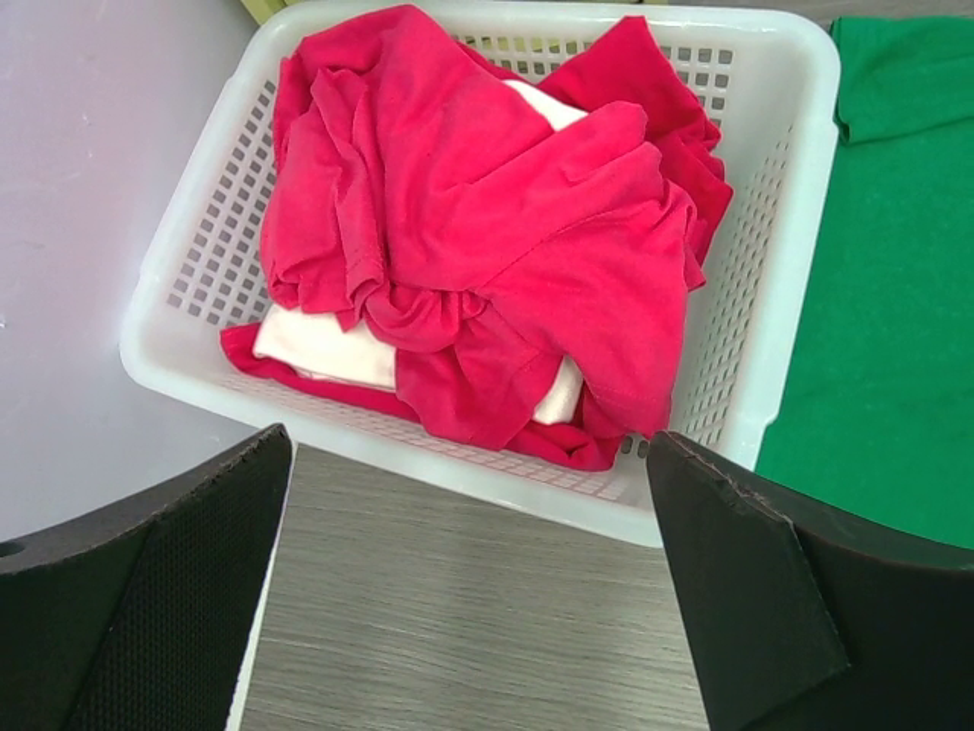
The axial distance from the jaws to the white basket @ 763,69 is 0.226 meters.
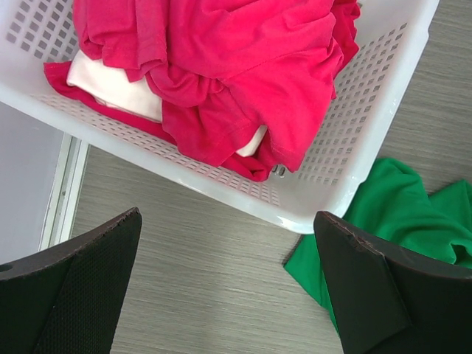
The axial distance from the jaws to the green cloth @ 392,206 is 0.083 meters.
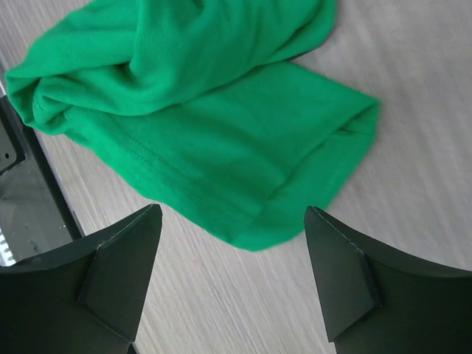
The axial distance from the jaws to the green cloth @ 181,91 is 0.053 meters.
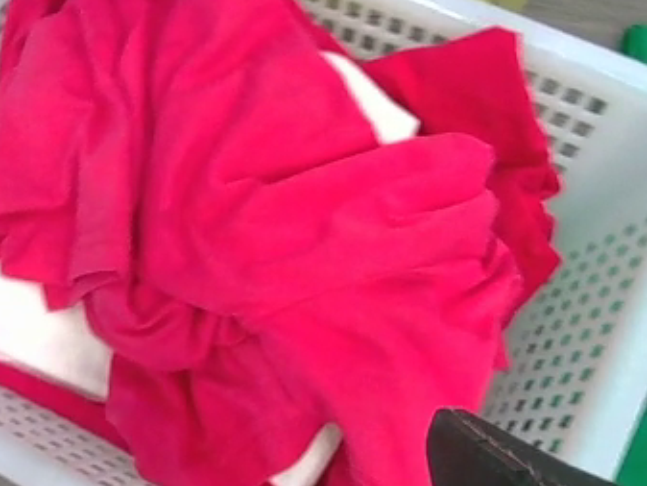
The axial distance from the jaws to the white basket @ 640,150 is 0.177 meters.
